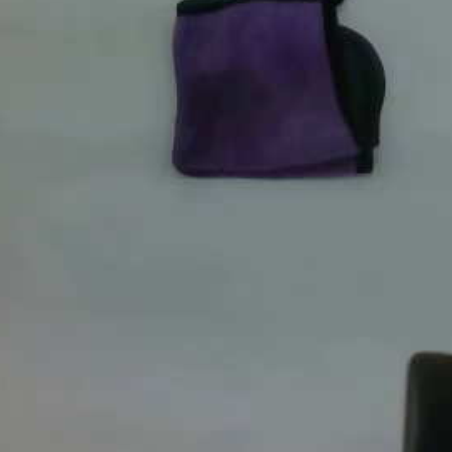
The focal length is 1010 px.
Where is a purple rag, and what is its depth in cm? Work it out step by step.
Pixel: (277, 85)
Endpoints: (175, 70), (382, 70)
Span in the image = 382 − 175 = 207 px
Real span ≈ 12.0 cm
Depth = focal length × real span / span in the image = 1010 × 12.0 / 207 = 58.6 cm
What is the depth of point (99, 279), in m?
0.527
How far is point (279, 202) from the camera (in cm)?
54.7
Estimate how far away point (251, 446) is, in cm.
47.7
